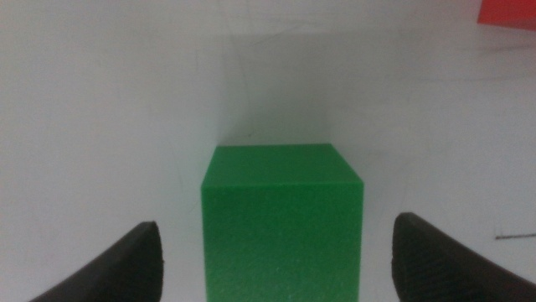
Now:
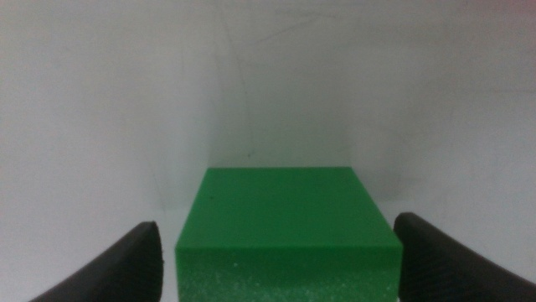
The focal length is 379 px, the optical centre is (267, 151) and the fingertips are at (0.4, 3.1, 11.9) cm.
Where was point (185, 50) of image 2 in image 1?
[198, 51]
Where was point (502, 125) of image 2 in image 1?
[449, 107]
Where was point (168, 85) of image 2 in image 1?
[185, 80]
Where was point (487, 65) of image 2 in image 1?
[433, 60]
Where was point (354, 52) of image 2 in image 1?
[331, 51]
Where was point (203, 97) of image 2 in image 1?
[212, 89]
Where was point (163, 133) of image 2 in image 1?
[181, 118]
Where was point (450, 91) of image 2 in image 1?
[406, 81]
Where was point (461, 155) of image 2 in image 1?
[417, 132]
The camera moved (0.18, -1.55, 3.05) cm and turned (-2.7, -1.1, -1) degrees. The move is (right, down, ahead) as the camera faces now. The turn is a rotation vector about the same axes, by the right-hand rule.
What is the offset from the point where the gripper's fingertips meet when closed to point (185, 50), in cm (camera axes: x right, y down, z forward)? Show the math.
Same point in image 1: (198, 51)
Lens distortion: small
With the camera's turn undone = (198, 51) rotated by (2.7, 1.1, 1) degrees = (207, 31)
Parallax in x = 207 - 185 = 22 px
Pixels from centre = 207 - 267 = -60 px
Depth = (focal length * move right - pixels from centre * move ahead) / parallax = (379 * 0.18 - (-60) * 3.05) / 22 = (68.22 - (-183)) / 22 = 251.22 / 22 = 11.4 cm
Right of the camera = (x - centre x) * depth / focal length = (185 - 267) * 11.4 / 379 = -2.5 cm
Down from the camera = (y - centre y) * depth / focal length = (50 - 151) * 11.4 / 379 = -3.0 cm
From the fingertips = (right, down, depth) - fingertips = (-2.5, -3.0, 11.4) - (0.4, 3.1, 11.9) = (-2.9, -6.1, -0.5) cm
If I closed now, would that point be between the fingertips? no
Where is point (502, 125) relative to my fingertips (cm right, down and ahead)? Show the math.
Same point in image 1: (449, 107)
Lens distortion: small
With the camera's turn undone = (449, 107) rotated by (2.7, 1.1, 1) degrees = (460, 92)
Parallax in x = 460 - 502 = -42 px
Pixels from centre = 460 - 267 = 193 px
Depth = (focal length * move right - pixels from centre * move ahead) / parallax = (379 * 0.18 - 193 * 3.05) / (-42) = (68.22 - 588.65) / (-42) = -520.43 / (-42) = 12.4 cm
Right of the camera = (x - centre x) * depth / focal length = (502 - 267) * 12.4 / 379 = 7.7 cm
Down from the camera = (y - centre y) * depth / focal length = (125 - 151) * 12.4 / 379 = -0.9 cm
From the fingertips = (right, down, depth) - fingertips = (7.7, -0.9, 12.4) - (0.4, 3.1, 11.9) = (7.3, -4.0, 0.5) cm
If I closed now, would that point be between the fingertips? no
